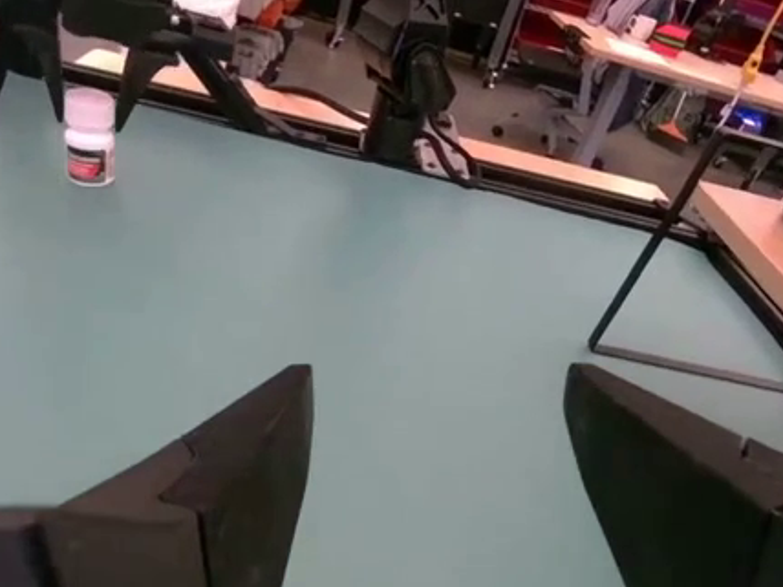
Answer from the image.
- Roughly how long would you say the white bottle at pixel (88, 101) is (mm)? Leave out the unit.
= 70
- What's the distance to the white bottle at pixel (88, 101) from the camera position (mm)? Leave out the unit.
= 424
